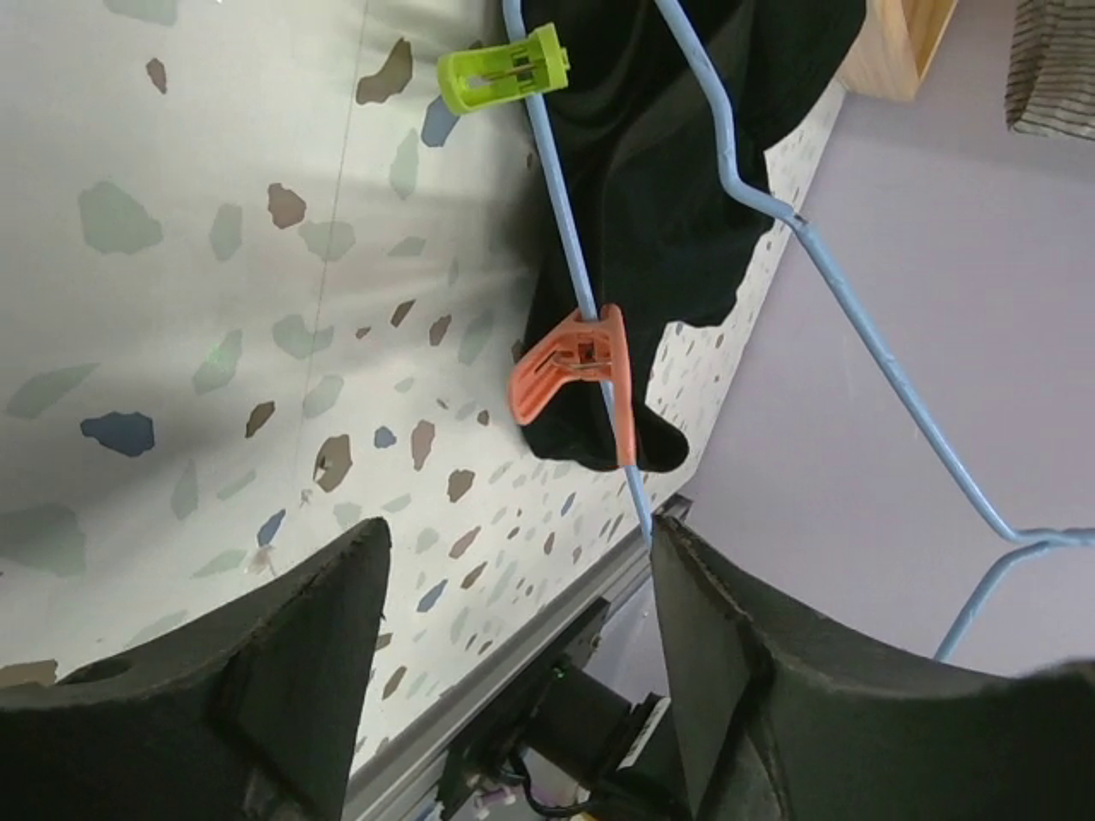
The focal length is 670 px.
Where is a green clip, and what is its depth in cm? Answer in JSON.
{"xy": [481, 77], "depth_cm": 16.3}
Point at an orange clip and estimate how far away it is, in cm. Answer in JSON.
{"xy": [579, 351], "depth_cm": 20.3}
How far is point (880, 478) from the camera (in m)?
0.615
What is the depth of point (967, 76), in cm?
52.1
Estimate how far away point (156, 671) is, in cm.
7.1
